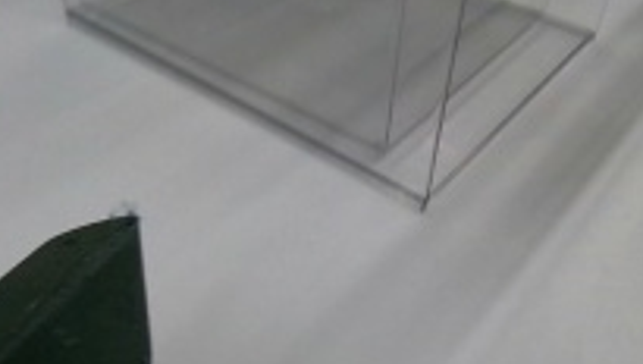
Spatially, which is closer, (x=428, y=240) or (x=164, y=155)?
(x=428, y=240)

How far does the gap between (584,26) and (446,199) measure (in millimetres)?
153

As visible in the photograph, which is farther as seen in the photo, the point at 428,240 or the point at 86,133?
the point at 86,133

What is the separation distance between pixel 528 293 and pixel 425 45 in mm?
83

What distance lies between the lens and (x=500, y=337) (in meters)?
0.194

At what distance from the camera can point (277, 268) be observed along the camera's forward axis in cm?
21.2

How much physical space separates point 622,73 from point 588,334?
156 mm

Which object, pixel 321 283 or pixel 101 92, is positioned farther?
pixel 101 92

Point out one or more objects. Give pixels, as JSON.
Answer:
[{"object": "clear box", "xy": [337, 4]}]

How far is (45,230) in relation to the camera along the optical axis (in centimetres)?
22.1

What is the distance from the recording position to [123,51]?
29.8 centimetres

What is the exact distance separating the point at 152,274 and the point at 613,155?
0.581ft

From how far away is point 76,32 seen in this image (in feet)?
1.009

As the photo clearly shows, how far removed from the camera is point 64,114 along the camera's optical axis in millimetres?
266

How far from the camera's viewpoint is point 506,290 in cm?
20.8

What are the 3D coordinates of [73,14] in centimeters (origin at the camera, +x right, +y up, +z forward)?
(-10.7, 7.3, 30.7)

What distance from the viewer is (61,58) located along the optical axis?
0.293 m

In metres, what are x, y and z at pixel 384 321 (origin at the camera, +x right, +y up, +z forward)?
(0.019, -0.041, 0.198)
